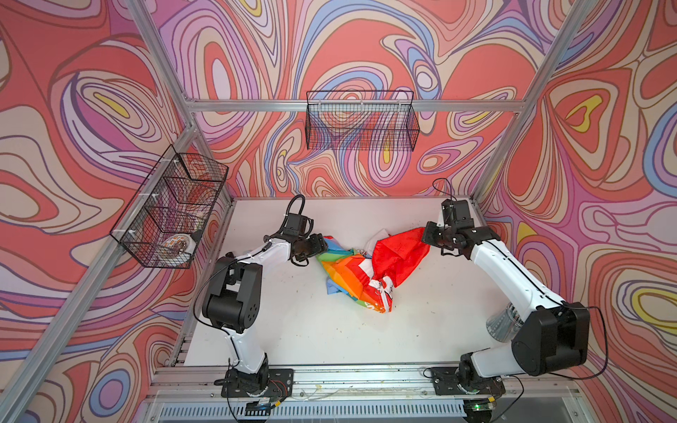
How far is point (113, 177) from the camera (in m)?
0.637
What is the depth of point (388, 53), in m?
0.818
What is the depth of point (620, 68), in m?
0.612
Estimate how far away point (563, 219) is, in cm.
76.9
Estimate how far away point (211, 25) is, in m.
0.752
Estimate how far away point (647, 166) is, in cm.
56.3
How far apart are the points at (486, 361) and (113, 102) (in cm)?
109.9
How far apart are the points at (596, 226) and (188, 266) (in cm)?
108.0
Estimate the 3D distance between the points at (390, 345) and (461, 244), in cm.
42.2
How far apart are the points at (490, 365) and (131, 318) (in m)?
0.913
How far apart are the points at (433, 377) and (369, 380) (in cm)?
18.6
